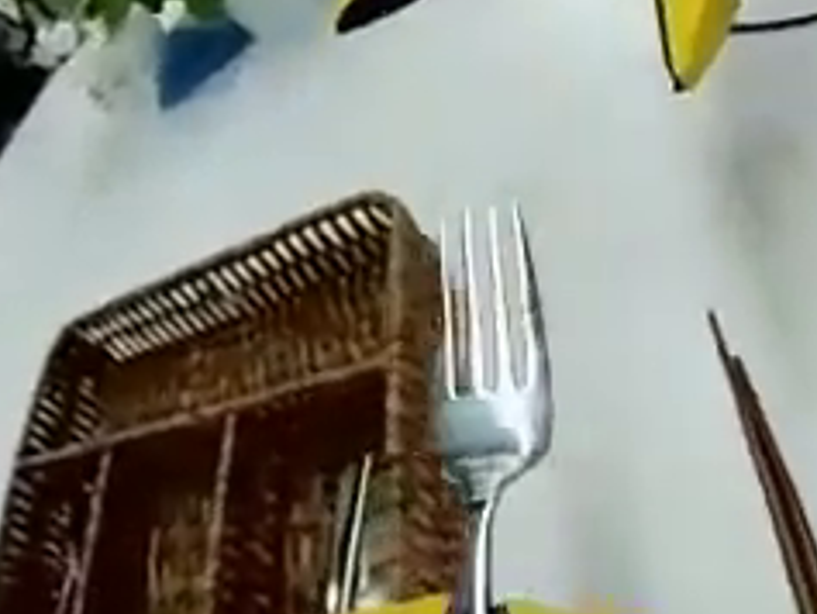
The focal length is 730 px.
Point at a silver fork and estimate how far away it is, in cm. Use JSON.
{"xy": [491, 370], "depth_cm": 14.3}
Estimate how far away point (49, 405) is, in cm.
36.3
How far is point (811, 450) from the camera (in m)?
0.22
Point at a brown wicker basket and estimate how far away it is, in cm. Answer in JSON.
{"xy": [229, 522], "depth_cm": 25.7}
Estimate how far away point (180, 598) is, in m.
0.28
